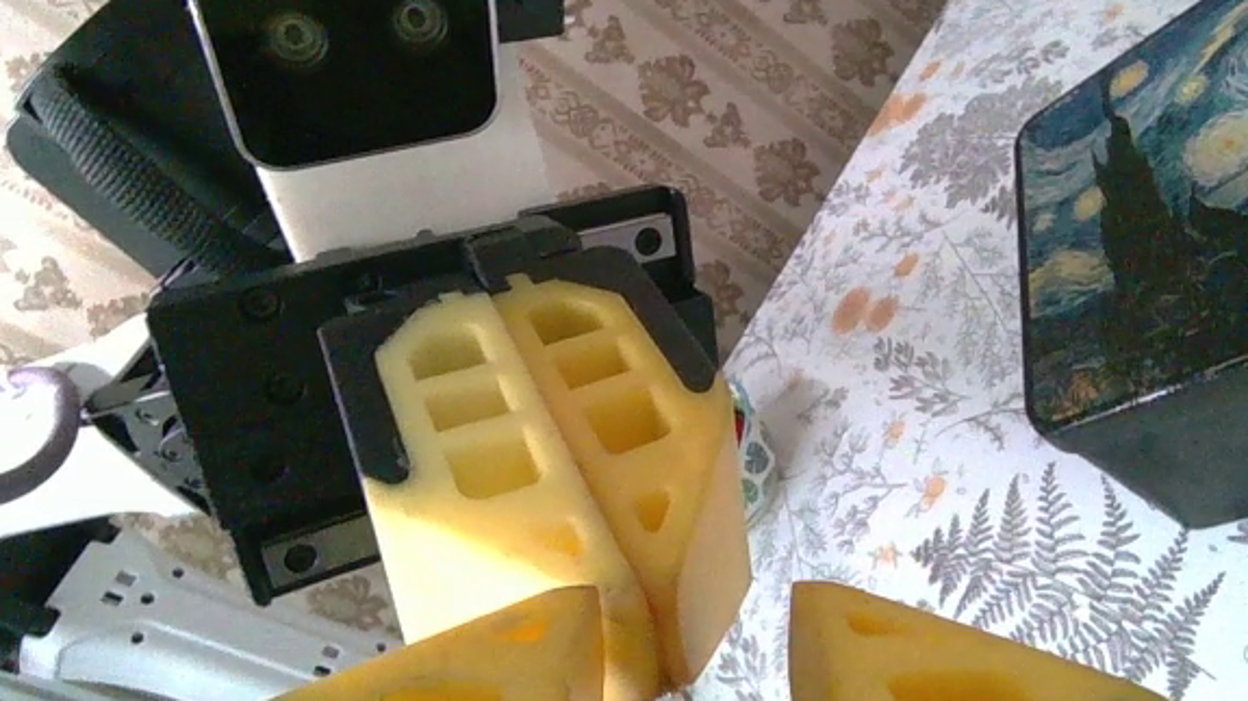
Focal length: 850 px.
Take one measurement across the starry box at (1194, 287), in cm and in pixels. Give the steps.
Physical size ~ 20.5 cm
Edge pixels: (1194, 7), (1194, 526)
Size in the image = 526 - 7 = 519 px
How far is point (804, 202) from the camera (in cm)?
84.6
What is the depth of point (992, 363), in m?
0.46
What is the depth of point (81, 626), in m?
0.38
